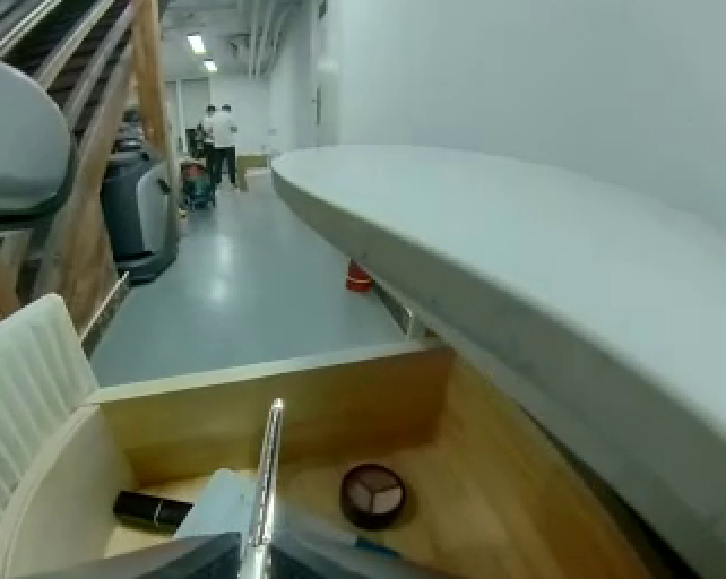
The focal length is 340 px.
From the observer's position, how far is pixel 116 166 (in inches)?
58.26

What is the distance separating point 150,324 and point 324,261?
1194 millimetres

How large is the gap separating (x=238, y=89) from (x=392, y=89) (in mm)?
4334

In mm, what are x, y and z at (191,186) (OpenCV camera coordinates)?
(-1737, -1168, 3369)

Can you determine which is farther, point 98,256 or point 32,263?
point 98,256

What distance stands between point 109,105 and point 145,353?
4.441 feet

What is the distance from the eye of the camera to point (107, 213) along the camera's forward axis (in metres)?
1.488

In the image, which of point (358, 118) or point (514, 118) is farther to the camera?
point (358, 118)

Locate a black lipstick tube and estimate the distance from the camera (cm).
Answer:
[148, 512], 17.7 cm

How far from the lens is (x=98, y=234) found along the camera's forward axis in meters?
1.330

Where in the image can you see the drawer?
(494, 480)

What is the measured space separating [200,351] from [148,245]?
2.802 feet

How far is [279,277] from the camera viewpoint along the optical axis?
2.033m

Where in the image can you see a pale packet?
[202,498]

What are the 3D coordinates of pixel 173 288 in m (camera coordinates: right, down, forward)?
(-1.069, -0.046, 1.781)

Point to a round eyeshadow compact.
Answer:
(376, 494)

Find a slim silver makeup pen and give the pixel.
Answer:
[268, 480]

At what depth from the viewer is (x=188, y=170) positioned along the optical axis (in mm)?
3334

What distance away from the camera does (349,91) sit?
2.240 m

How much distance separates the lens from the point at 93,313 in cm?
123.6

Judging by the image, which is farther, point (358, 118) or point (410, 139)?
point (358, 118)

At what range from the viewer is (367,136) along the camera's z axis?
6.506 ft
